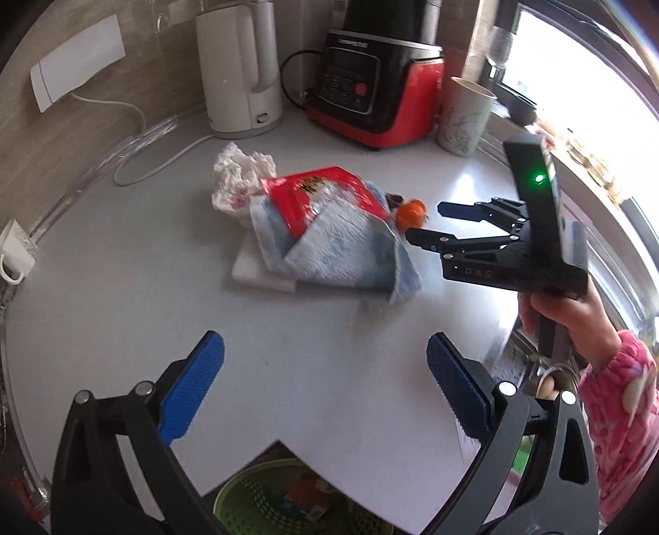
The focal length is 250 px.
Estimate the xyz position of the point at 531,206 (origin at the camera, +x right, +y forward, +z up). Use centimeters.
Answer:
(13.3, 12.0, 4.0)

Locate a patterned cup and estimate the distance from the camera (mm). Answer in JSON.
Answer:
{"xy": [465, 120], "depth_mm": 325}

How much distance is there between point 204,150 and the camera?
37.3 centimetres

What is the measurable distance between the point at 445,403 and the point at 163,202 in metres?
0.422

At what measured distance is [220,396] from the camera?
0.606ft

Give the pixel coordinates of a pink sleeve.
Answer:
[618, 411]

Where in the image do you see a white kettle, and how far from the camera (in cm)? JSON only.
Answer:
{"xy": [239, 70], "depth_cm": 28.2}

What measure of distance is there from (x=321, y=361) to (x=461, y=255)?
0.143 m

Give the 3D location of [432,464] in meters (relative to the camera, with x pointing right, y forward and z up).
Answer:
(0.093, 0.156, -0.171)

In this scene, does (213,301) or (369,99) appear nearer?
(213,301)

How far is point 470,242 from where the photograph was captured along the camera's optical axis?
0.579 ft

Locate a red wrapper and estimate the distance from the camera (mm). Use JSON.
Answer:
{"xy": [322, 194], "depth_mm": 253}

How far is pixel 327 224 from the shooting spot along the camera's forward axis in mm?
232

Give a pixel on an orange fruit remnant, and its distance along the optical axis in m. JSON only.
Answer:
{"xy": [412, 211], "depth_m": 0.263}

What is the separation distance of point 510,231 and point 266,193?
24.1cm

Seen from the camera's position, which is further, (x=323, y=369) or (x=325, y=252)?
(x=325, y=252)

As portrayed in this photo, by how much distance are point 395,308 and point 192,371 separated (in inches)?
7.64

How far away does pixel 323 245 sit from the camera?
226mm

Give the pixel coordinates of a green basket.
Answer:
(255, 501)

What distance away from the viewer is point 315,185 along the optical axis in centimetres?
25.6

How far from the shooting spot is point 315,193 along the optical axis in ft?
0.820

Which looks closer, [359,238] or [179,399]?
[179,399]

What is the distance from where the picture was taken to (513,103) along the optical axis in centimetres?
31.4
